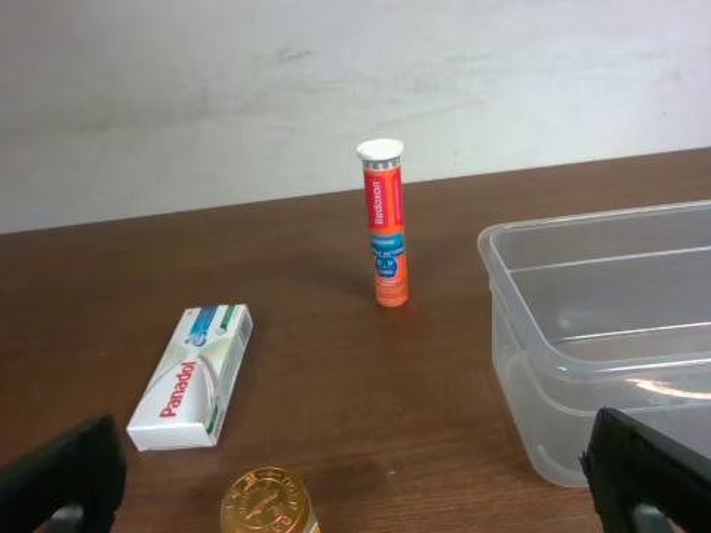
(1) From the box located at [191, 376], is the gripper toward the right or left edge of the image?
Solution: right
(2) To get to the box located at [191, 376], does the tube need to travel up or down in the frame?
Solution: down
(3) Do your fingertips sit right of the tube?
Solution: no
